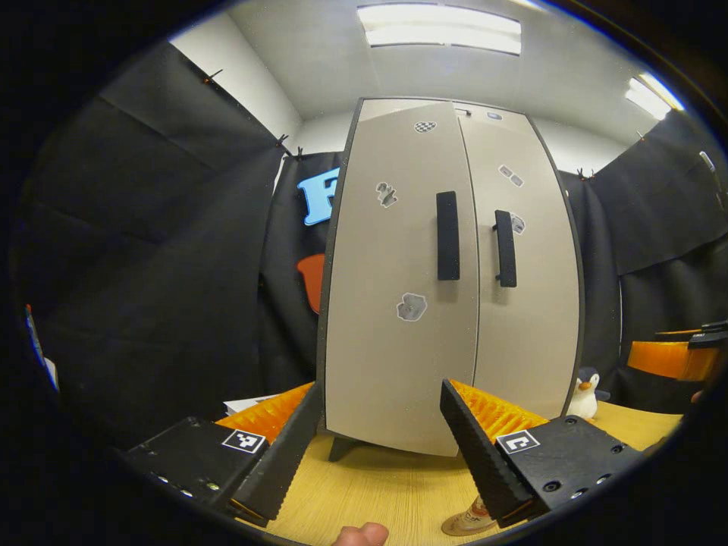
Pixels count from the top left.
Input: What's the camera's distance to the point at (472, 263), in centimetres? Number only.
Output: 31.6
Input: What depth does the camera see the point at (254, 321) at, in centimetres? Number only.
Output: 87.7
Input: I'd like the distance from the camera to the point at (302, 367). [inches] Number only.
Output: 34.3
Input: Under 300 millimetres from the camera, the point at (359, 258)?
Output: no
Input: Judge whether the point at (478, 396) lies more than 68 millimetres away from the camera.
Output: yes
